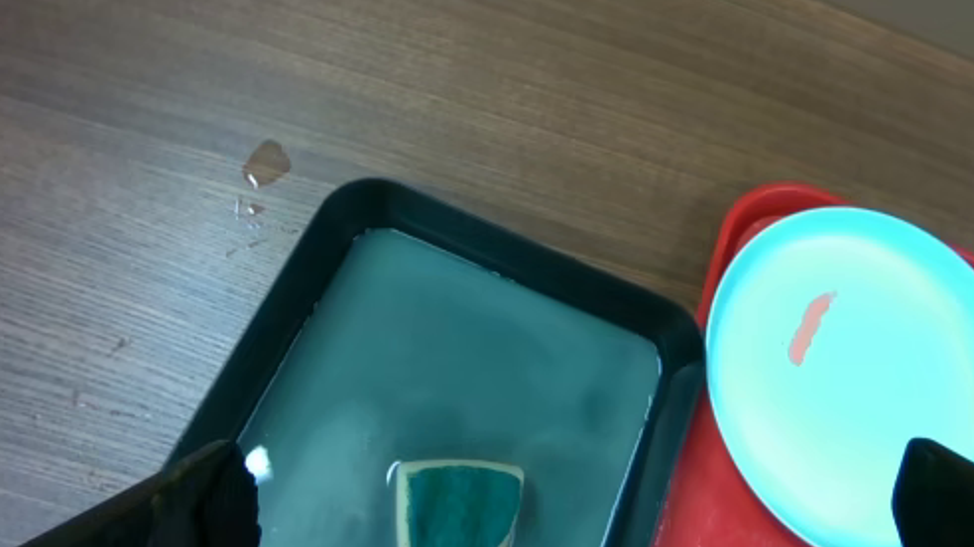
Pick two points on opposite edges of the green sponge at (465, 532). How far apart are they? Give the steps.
Real size ≈ 4.8 cm
Edges: (397, 532), (512, 532)
Size in pixels = 512 − 397 = 115 px
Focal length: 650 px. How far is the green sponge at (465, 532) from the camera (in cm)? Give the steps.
Depth = focal length × real size ÷ size in pixels = 650 × 4.8 ÷ 115 = 27.1 cm
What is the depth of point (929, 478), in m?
0.086
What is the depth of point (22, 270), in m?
0.290
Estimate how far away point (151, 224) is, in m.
0.308
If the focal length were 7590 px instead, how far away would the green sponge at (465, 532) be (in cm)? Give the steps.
Depth = focal length × real size ÷ size in pixels = 7590 × 4.8 ÷ 115 = 316.8 cm
